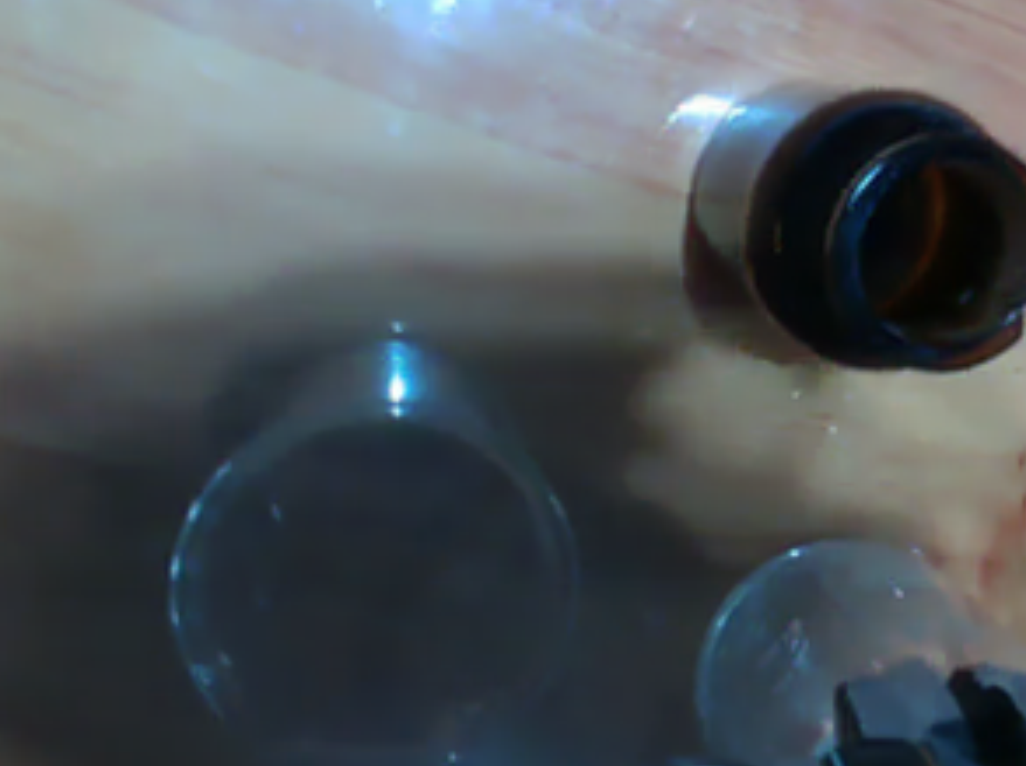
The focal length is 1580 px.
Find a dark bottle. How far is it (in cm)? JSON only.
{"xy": [873, 222], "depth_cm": 28.5}
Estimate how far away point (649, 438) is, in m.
0.38
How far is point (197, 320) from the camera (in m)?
0.36
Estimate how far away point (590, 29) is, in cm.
36.1
